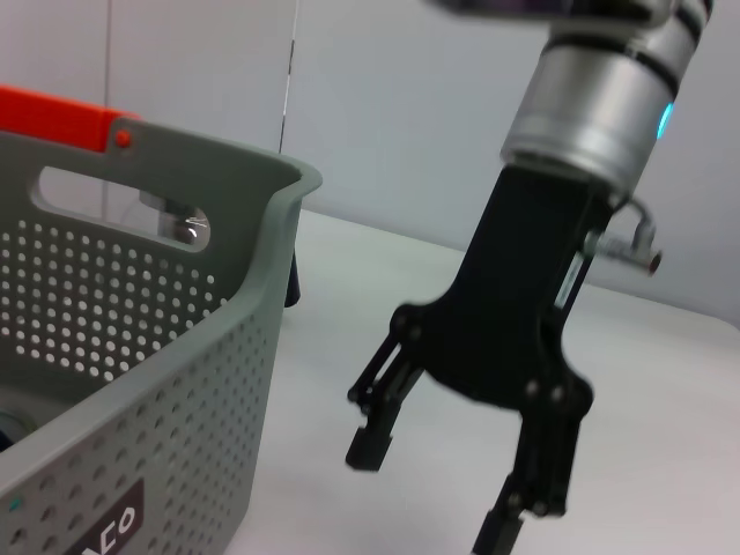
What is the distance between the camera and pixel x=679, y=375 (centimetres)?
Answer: That's 64.2 centimetres.
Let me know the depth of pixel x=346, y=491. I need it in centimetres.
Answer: It's roughly 41.2 centimetres from the lens.
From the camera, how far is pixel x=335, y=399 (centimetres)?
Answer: 50.2 centimetres, roughly.
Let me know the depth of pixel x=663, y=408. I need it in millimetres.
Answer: It's 576 millimetres away.
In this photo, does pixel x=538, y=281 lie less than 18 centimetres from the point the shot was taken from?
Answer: No.
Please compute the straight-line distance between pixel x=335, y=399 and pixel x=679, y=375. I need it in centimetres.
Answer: I get 33.5 centimetres.
